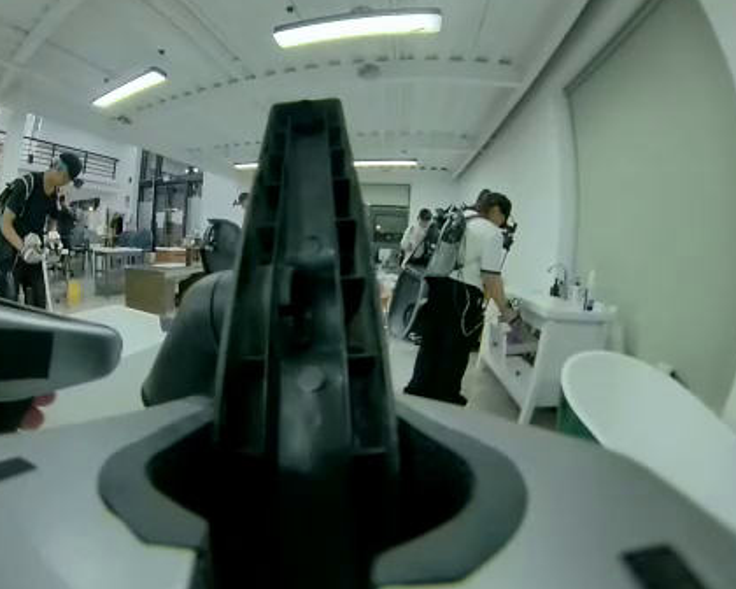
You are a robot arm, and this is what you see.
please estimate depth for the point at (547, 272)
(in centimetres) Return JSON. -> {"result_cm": 218.5}
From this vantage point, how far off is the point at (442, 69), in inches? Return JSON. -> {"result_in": 80.7}
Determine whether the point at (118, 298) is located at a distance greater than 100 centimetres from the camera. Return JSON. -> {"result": true}
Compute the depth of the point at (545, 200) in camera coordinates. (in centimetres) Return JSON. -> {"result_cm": 222.4}
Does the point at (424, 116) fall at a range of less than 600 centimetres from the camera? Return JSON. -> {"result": true}
